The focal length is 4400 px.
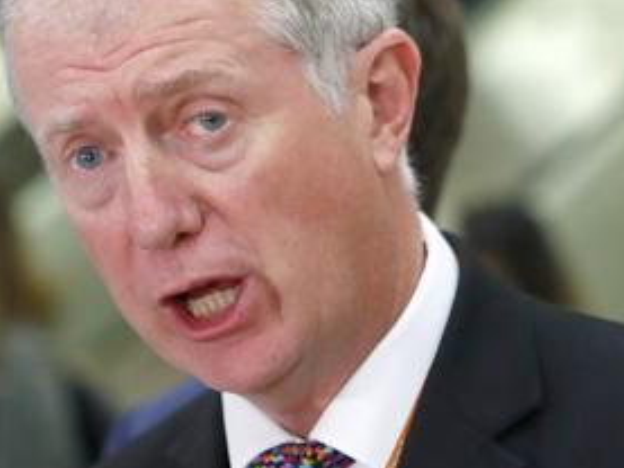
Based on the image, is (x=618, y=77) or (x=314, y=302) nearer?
(x=314, y=302)

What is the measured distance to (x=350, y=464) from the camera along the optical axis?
11.4 ft

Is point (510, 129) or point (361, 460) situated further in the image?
point (510, 129)

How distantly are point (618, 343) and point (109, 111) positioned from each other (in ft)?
1.63

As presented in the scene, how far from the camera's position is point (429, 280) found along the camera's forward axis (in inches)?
141

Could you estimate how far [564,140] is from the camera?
20249 millimetres

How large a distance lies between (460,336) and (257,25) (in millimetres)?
400

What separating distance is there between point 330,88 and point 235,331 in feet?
0.64

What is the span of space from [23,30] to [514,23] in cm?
1910

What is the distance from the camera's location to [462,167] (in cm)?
2053

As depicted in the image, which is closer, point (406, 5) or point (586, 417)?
point (586, 417)

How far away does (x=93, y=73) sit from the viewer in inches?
128

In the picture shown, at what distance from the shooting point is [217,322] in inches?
130

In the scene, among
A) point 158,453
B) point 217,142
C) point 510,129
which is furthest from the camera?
point 510,129

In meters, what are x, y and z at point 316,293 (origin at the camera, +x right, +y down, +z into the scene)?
(0.00, 0.05, 3.32)

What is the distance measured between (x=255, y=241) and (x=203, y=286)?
68 millimetres

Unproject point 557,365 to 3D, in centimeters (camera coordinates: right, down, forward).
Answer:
(20, 10, 350)

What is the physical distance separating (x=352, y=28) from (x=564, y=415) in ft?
1.13

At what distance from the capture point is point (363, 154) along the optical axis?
11.0 ft

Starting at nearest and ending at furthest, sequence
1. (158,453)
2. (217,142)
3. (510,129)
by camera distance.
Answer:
(217,142)
(158,453)
(510,129)

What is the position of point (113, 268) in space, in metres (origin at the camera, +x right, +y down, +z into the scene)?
(-0.15, 0.03, 3.37)

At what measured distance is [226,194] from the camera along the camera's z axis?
3.23 m

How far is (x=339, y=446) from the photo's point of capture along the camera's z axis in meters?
3.44
